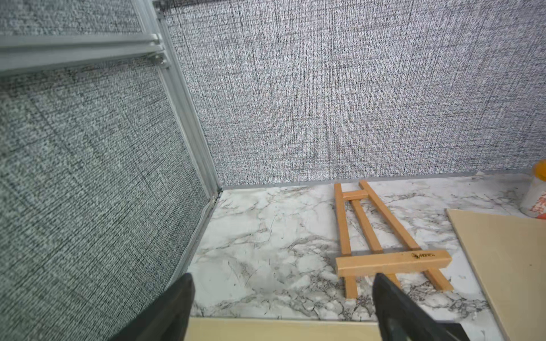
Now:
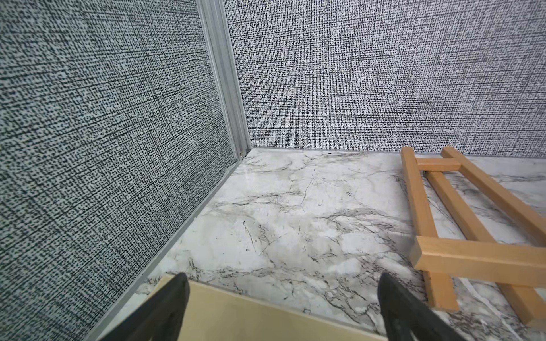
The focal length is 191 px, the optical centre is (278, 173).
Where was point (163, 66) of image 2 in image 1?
[145, 150]
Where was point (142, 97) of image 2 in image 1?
[134, 182]
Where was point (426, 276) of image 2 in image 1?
[344, 279]
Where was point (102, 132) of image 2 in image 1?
[111, 222]
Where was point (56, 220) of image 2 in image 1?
[89, 300]
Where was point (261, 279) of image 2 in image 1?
[248, 304]
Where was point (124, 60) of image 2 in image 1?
[118, 161]
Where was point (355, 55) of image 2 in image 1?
[295, 118]
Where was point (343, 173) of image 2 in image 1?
[297, 207]
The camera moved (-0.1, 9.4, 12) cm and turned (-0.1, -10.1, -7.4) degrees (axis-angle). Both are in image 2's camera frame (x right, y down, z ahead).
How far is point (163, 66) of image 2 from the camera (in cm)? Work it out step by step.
In image 1: (145, 150)
Lens distortion: small, but non-square pixels can throw off triangulation
Depth by eye: about 32.4 cm
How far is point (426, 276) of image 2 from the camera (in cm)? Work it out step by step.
In image 1: (344, 279)
Lens distortion: small, but non-square pixels can throw off triangulation
Depth by eye: about 19.8 cm
